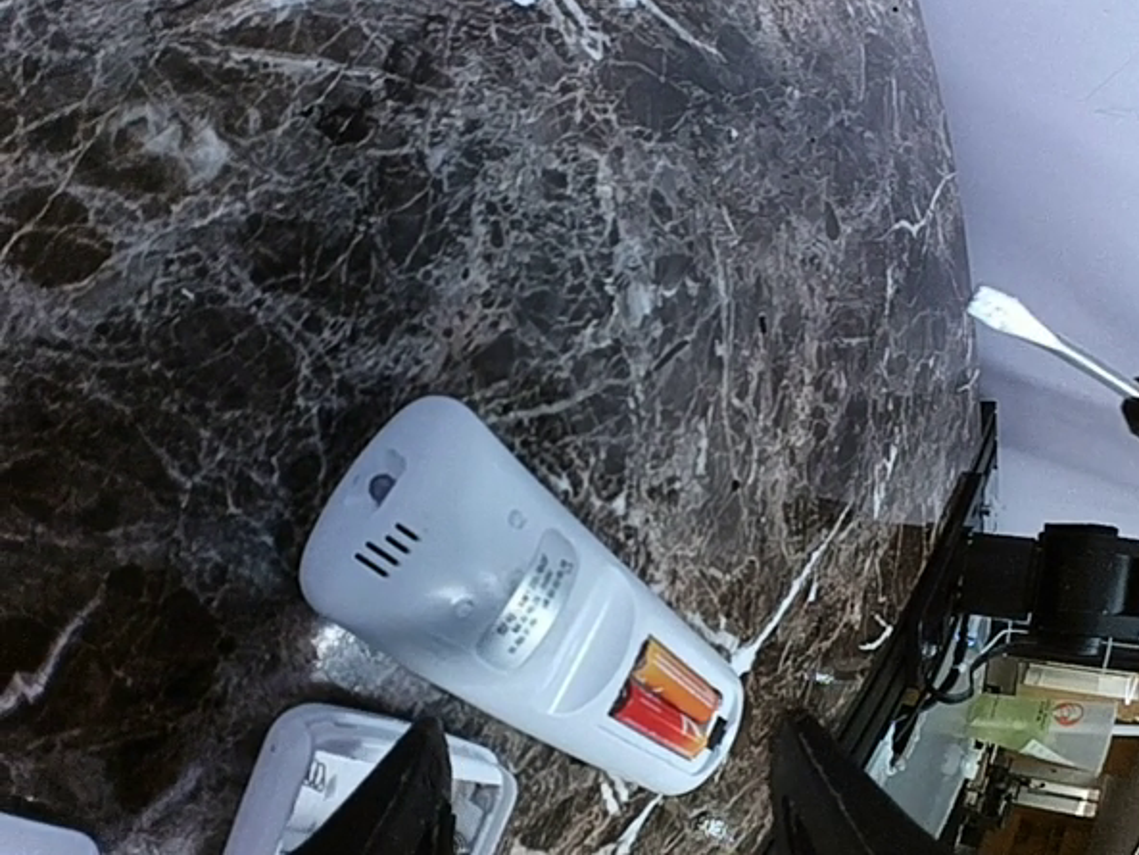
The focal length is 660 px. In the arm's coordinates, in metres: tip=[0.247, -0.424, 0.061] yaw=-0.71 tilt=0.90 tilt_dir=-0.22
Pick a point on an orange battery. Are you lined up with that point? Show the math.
Orange battery: at (663, 673)
Spot straight below the gripper: (493, 688)
Error right in the image: about 0.049 m
Error up in the image: about -0.014 m (measured in the arm's xy plane; from this camera angle, the point appears above the landing spot)
Image right, in the arm's axes = (cos(yaw), sin(yaw)) = (cos(-0.71), sin(-0.71)) = (0.758, -0.652)
Image up, in the arm's axes = (-sin(yaw), cos(yaw)) = (0.652, 0.758)
Move = error right * image right + error up * image up = 0.049 * (0.758, -0.652) + (-0.014) * (0.652, 0.758) = (0.028, -0.043) m
Target = tip + move = (0.247, -0.424) + (0.028, -0.043) = (0.275, -0.467) m
Distance to move = sqrt(0.028^2 + (-0.043)^2) = 0.051 m
Lined up (within 0.02 m)? 0.051 >= 0.02, so no
